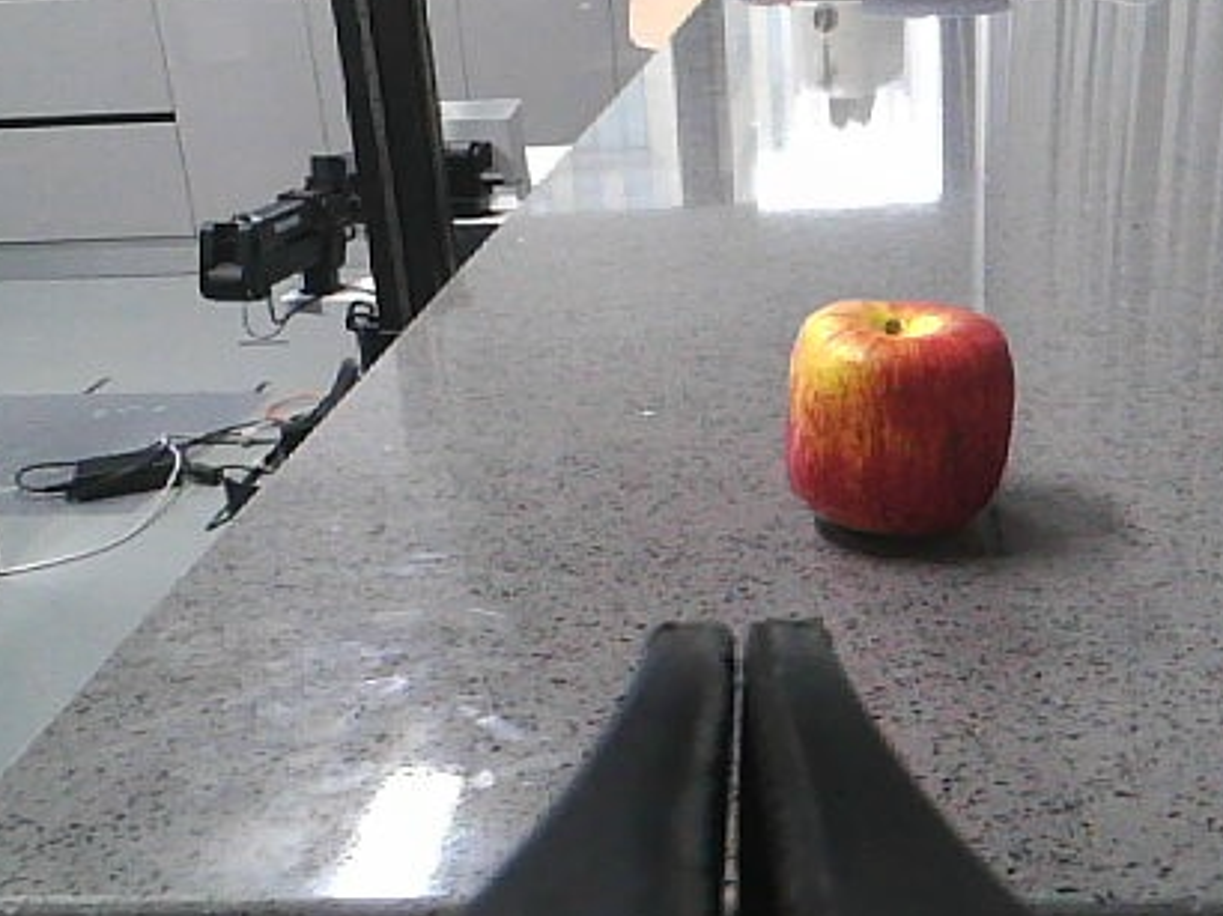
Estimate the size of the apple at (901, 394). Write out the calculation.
Actual span ≈ 7.0 cm
Edge pixels: (891, 535), (908, 303)
Span in pixels = √((908 − 891)² + (535 − 303)²) = 233 px
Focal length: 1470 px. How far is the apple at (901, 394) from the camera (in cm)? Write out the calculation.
Distance = focal length × actual span ÷ span in pixels = 1470 × 7.0 ÷ 233 = 44.2 cm
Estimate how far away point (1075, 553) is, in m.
0.421
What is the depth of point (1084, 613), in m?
0.387
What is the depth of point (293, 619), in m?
0.412
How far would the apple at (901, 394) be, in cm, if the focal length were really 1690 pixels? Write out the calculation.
Distance = focal length × actual span ÷ span in pixels = 1690 × 7.0 ÷ 233 = 50.8 cm
